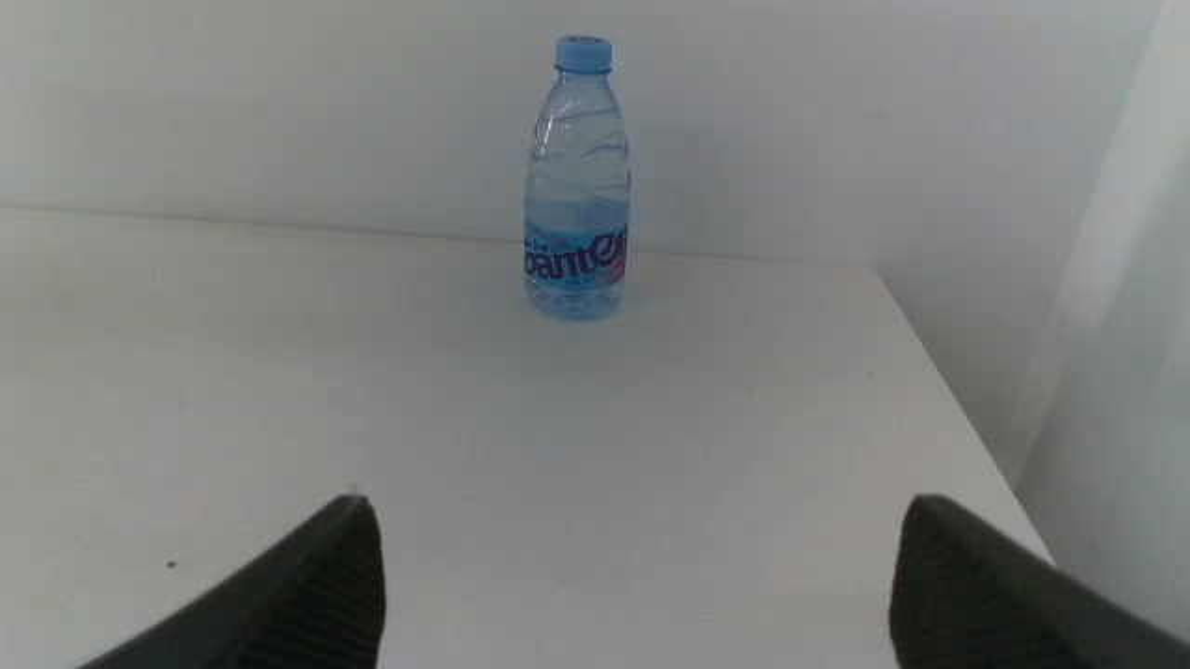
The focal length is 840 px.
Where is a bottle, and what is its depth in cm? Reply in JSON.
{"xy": [577, 183], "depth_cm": 49.5}
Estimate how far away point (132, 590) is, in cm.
31.9
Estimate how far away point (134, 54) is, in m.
0.579
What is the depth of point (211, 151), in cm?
61.2
